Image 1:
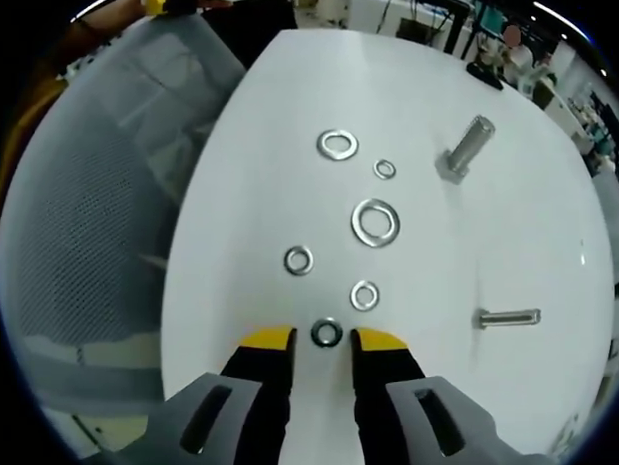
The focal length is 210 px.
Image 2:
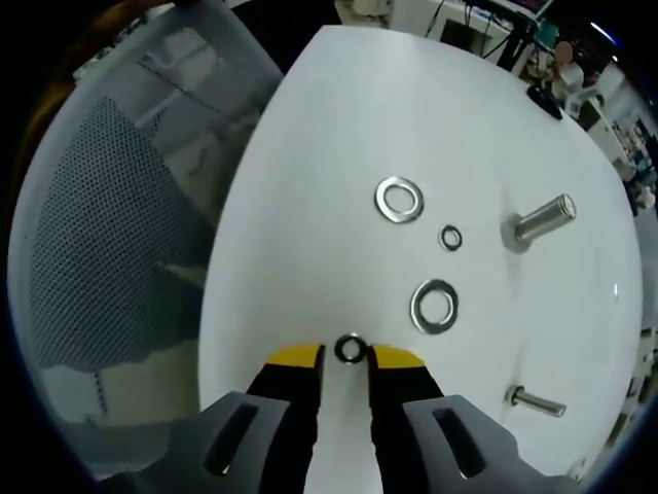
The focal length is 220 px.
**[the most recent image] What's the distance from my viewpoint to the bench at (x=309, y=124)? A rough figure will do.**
16cm

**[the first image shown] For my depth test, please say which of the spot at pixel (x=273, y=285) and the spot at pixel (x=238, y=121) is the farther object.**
The spot at pixel (x=238, y=121)

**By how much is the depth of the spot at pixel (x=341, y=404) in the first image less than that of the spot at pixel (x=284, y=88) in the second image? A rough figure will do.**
8cm

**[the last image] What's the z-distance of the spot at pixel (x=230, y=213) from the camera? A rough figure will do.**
14cm

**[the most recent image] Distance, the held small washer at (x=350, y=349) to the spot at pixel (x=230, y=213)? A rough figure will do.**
12cm

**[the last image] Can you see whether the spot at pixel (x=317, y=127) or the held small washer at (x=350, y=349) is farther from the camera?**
The spot at pixel (x=317, y=127)

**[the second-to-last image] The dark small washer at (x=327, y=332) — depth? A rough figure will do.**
12cm

